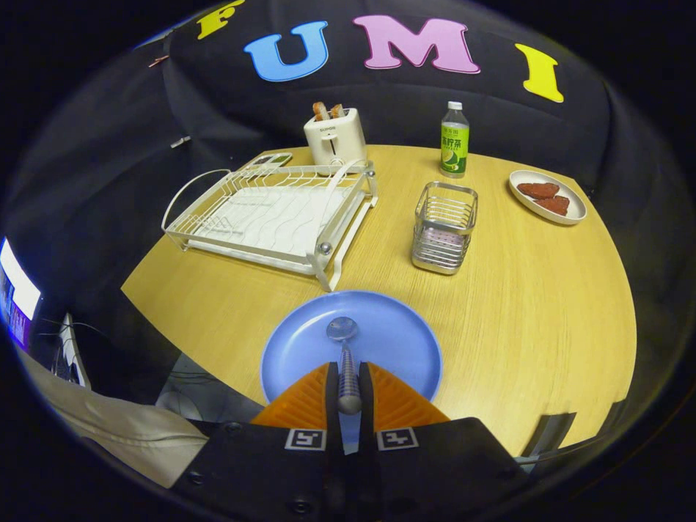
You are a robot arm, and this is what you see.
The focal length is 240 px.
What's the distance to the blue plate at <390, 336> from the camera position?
Roughly 250 mm from the viewpoint.
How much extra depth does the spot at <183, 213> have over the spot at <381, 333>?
Roughly 196 mm.
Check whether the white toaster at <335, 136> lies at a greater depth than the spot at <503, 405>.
Yep
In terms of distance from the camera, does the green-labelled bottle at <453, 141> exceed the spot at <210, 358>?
Yep
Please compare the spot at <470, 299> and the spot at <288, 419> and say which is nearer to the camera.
The spot at <288, 419> is the nearer one.
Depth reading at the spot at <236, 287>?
Depth: 361 mm.
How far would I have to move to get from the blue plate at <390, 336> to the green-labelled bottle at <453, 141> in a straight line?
442 mm or so.
